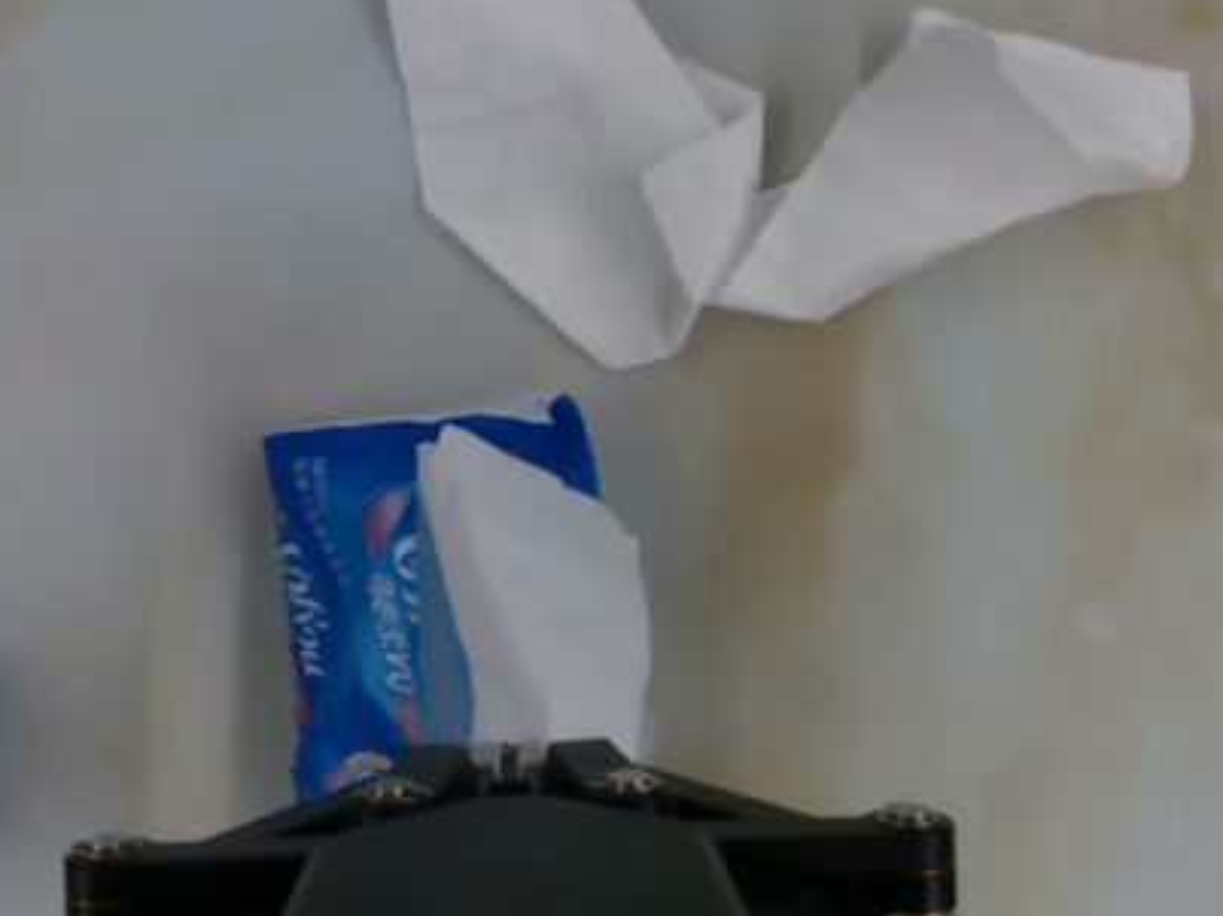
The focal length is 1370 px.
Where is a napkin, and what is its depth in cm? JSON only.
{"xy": [540, 552], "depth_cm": 37.0}
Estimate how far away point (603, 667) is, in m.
0.349
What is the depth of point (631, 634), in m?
0.361
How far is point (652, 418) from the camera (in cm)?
45.0
